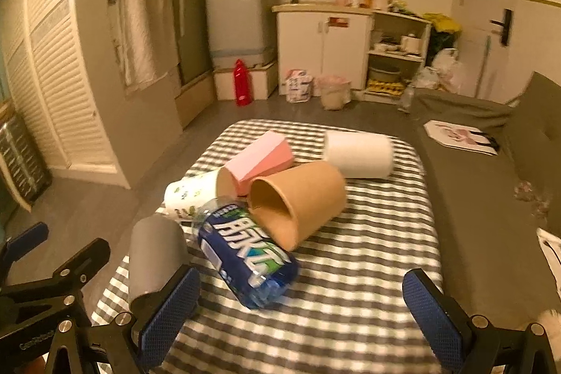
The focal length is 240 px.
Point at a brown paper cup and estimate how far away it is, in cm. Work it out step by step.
Pixel: (295, 202)
Endpoints: (279, 172), (322, 226)
Apparent size = sqrt((322 - 279)^2 + (226 - 172)^2) = 69 px
True size: about 7.3 cm
Depth = focal length * true size / apparent size = 240 * 7.3 / 69 = 25.4 cm
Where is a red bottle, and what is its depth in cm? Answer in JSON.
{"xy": [242, 75], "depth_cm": 169.6}
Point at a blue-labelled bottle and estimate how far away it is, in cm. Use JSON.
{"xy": [248, 260], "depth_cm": 19.6}
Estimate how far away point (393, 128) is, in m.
1.567
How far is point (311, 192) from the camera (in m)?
0.247
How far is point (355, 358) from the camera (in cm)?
18.7
